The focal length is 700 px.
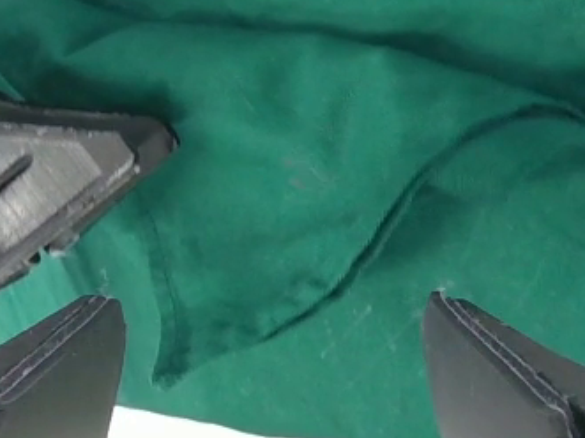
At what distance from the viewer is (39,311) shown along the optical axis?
0.49 metres

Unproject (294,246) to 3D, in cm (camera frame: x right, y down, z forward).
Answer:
(0.0, 1.0, 24.3)

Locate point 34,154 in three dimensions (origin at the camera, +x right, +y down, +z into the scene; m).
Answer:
(-0.086, -0.021, 0.228)

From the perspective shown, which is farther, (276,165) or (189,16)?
(189,16)

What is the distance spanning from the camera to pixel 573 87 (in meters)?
0.18

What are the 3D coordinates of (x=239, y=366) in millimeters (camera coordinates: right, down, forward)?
(-25, 70, 332)

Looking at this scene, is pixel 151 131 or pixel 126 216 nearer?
pixel 151 131

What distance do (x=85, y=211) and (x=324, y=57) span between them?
93 millimetres

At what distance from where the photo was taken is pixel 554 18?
0.575ft

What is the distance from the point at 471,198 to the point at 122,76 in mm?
133

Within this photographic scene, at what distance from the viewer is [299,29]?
0.24 metres

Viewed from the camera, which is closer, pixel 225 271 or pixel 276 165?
pixel 276 165

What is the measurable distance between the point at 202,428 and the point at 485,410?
12.62 inches

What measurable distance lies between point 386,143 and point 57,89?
0.462 ft

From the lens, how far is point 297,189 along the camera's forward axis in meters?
0.23

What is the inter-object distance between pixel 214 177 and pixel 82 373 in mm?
140

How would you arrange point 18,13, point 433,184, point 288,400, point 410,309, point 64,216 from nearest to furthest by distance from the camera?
point 433,184 → point 64,216 → point 410,309 → point 18,13 → point 288,400

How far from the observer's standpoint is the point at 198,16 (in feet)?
0.88

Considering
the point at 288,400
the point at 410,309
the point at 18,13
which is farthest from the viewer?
the point at 288,400

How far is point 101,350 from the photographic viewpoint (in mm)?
135

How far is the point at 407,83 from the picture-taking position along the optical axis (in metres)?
0.20

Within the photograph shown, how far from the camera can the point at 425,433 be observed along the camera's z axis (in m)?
0.27

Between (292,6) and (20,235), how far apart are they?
4.77 inches
